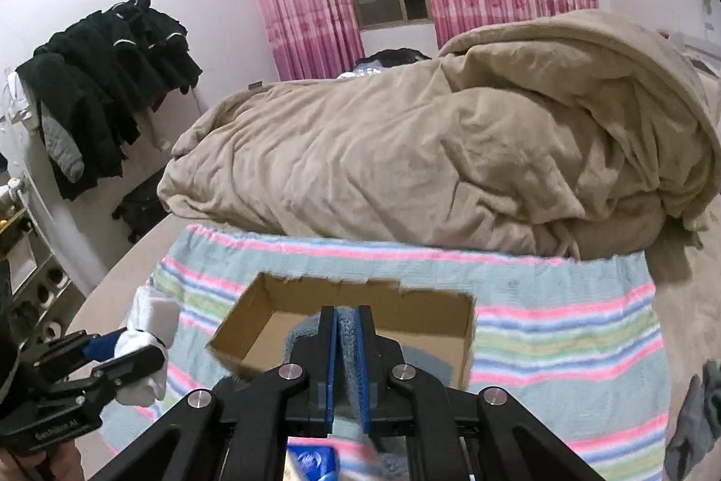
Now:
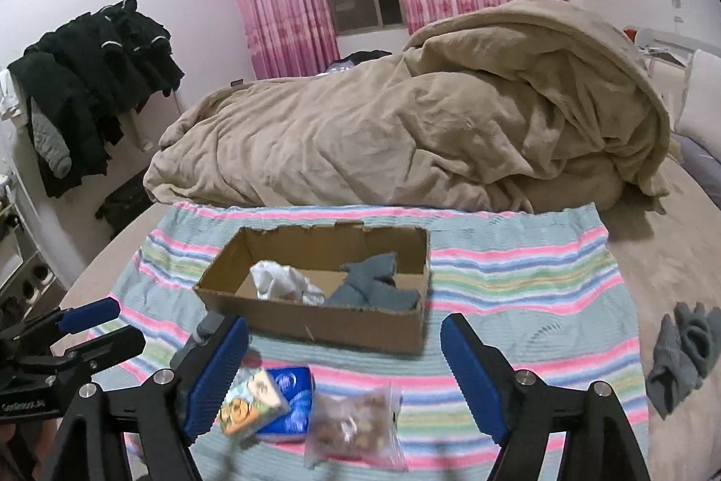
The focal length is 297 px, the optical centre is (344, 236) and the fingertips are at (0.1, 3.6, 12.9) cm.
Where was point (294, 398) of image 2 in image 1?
[318, 480]
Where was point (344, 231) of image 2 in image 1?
[377, 289]
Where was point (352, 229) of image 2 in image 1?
[387, 288]
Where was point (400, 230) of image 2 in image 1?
[442, 294]
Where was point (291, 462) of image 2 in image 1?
out of view
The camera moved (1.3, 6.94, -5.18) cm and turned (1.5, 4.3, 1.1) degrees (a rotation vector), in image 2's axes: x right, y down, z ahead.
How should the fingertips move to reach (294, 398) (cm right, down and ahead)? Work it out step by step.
Match in image 1: (318, 480)
Lens distortion: too large to triangulate
Estimated depth ≈ 23.4 cm
Right of the camera ≈ -4.5 cm
Down from the camera ≈ 14.5 cm
From the fingertips = (right, down, depth) − fingertips = (-4.5, 14.5, 23.4) − (0.1, 3.6, 12.9) = (-4.6, 10.9, 10.5) cm
Between the fingers? no
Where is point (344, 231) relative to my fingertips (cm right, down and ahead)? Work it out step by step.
Match in image 1: (377, 289)
Lens distortion: small
Without the rotation = (377, 289) rotated by (-1.5, -4.3, -1.1) degrees = (356, 296)
Shift in y = 296 − 231 = 65 px
Pixels from centre = 296 − 236 = 60 px
Depth = (focal length × move down − pixels from centre × move ahead) / shift = (297 × 6.94 − 60 × (-5.18)) / 65 = (2061.18 − (-310.8)) / 65 = 2371.98 / 65 = 36.5 cm
Right of the camera = (x − centre x) × depth / focal length = (344 − 344) × 36.5 / 297 = 0.0 cm
Down from the camera = (y − centre y) × depth / focal length = (231 − 236) × 36.5 / 297 = -0.6 cm
From the fingertips = (right, down, depth) − fingertips = (0.0, -0.6, 36.5) − (0.1, 3.6, 12.9) = (-0.1, -4.2, 23.6) cm
Between the fingers? no
